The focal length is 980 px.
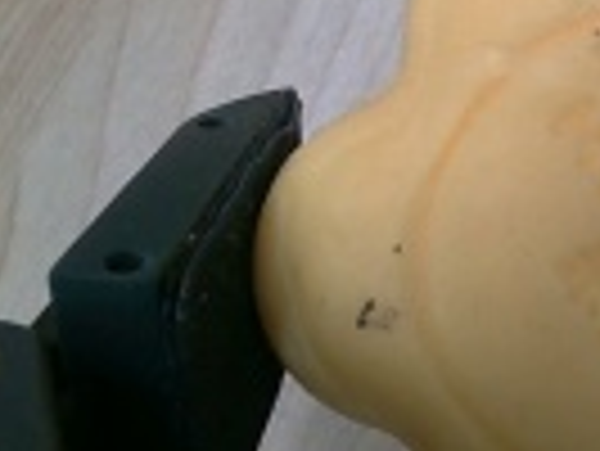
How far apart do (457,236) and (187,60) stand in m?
0.071

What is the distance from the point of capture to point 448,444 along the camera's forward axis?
7.0 cm

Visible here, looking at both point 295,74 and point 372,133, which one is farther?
point 295,74

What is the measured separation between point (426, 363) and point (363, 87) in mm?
60

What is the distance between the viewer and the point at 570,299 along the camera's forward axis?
0.064m

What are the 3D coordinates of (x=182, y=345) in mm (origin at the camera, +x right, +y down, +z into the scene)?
(-8, 8, 73)

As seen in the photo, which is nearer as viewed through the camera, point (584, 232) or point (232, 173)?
point (584, 232)

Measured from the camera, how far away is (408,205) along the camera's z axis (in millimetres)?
68

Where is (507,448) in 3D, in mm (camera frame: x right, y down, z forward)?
(14, 15, 68)

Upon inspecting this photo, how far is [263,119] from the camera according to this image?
93 millimetres

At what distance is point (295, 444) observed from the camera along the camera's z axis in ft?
0.440

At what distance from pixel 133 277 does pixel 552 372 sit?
0.029 meters

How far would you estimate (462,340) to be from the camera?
6.7 cm

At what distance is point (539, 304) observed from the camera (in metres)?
0.065

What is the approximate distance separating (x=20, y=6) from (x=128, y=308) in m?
0.075

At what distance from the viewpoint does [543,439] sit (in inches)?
2.61

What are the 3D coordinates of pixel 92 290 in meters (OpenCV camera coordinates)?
(-0.014, 0.004, 0.073)

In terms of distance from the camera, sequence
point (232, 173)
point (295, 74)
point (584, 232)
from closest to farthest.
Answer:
point (584, 232) → point (232, 173) → point (295, 74)

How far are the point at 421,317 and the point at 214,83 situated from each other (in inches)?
2.67

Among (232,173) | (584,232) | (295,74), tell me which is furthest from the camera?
(295,74)

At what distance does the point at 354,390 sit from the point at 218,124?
32 mm

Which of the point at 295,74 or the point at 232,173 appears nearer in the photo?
the point at 232,173

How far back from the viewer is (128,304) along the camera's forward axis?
7.2 centimetres
